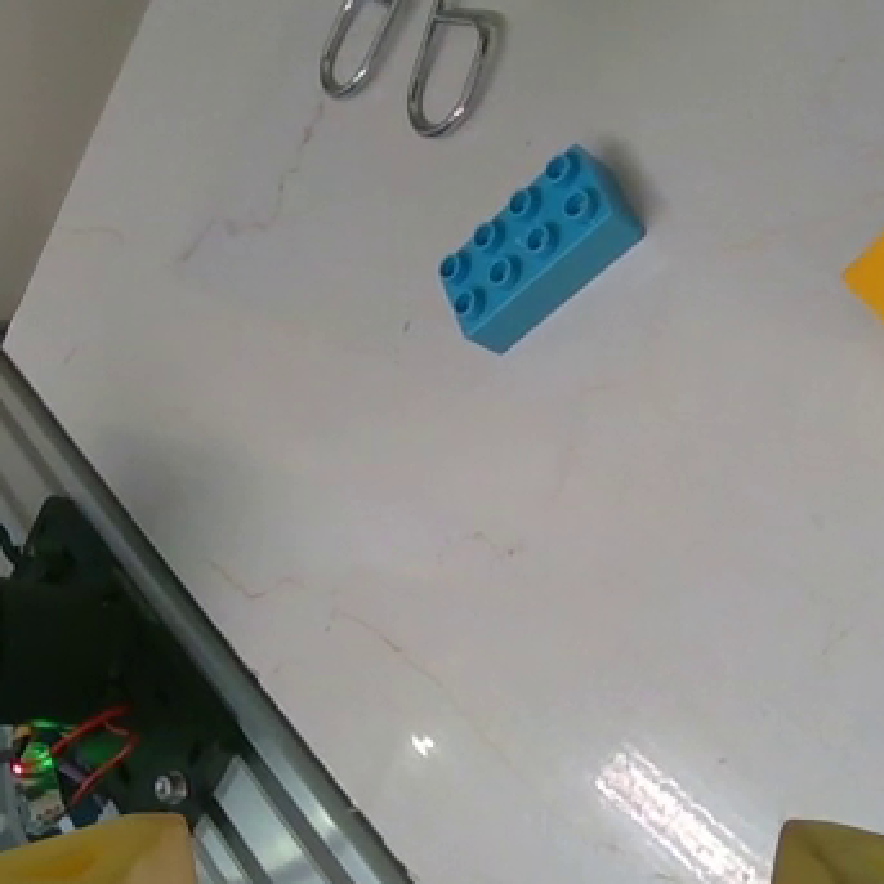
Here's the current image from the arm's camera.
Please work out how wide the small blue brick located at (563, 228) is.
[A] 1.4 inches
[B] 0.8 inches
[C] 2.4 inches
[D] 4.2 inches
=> A
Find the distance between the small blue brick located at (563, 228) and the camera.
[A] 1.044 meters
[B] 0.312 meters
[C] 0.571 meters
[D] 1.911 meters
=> B
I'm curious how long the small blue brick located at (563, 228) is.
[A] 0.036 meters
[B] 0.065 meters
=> B
